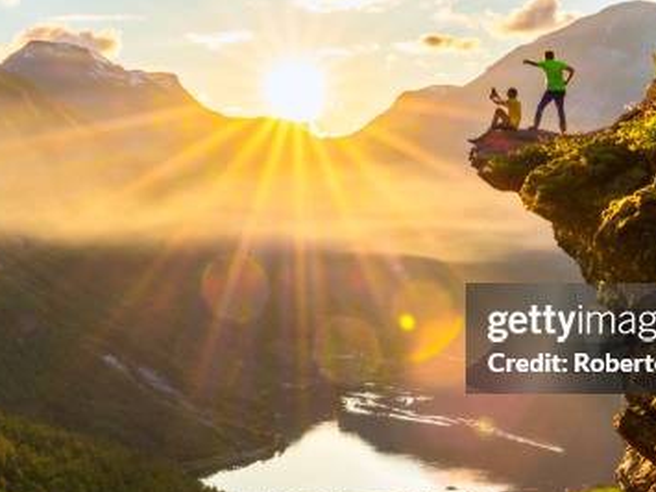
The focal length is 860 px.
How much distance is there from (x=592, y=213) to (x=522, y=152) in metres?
5.39

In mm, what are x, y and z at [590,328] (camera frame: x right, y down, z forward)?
(6330, 1963, 20408)

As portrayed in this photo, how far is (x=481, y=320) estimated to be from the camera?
19926 millimetres

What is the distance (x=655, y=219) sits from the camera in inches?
785

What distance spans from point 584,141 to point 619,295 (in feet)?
25.0

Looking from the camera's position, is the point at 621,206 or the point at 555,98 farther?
the point at 555,98

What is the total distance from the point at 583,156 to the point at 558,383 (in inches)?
259

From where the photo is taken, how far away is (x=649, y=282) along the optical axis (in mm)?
19685

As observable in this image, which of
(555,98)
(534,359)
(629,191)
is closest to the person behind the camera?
(534,359)

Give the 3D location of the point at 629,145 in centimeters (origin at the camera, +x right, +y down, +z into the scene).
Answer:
(873, -290, 2432)

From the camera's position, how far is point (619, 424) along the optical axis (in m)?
21.5

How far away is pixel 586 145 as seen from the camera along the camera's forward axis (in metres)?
24.6

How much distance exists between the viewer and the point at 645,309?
18.5 m

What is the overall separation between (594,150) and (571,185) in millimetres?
1201

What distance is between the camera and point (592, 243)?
22472mm

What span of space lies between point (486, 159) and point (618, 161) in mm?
7439

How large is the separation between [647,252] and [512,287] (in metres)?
3.23

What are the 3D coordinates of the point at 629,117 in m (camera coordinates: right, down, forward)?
(10.53, -4.46, 29.28)

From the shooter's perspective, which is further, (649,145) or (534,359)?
(649,145)

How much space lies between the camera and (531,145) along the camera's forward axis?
2927cm

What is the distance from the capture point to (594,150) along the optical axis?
24.4m

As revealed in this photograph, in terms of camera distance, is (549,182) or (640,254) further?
(549,182)

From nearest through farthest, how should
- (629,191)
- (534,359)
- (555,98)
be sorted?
1. (534,359)
2. (629,191)
3. (555,98)
